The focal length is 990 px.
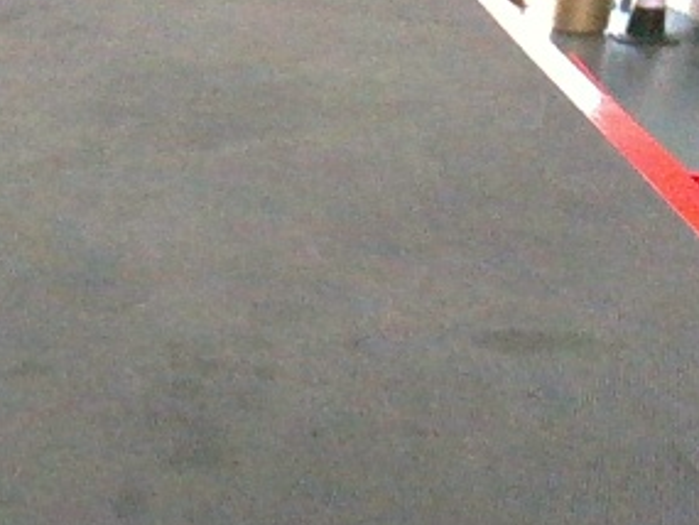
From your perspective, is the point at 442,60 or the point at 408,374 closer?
the point at 408,374

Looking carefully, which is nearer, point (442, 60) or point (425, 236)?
point (425, 236)

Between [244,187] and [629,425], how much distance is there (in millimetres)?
258

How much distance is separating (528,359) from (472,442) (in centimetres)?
6.2

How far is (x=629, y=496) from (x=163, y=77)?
521mm

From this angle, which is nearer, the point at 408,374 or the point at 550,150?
the point at 408,374

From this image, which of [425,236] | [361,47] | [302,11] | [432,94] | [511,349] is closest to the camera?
[511,349]

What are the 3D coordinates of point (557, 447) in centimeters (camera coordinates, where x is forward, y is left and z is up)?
(32.1, -6.7, -6.0)

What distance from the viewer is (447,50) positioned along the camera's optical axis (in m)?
0.841

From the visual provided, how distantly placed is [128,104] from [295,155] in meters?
0.148

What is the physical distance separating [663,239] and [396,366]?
0.188m

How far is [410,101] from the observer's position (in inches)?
27.43

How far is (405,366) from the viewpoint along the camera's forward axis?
360 mm

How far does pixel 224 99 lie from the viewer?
0.682 meters

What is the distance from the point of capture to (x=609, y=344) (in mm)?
385

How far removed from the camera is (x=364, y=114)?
0.660m

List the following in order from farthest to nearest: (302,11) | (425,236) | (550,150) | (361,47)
(302,11) > (361,47) > (550,150) > (425,236)

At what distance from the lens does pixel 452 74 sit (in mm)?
767

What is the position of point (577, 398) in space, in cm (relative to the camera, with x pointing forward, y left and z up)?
(34.9, -7.9, -4.8)

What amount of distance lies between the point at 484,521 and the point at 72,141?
1.269 ft

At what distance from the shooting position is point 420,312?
0.400 m

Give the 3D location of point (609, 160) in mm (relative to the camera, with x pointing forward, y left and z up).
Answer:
(594, -148, 57)

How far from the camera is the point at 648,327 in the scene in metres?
0.400
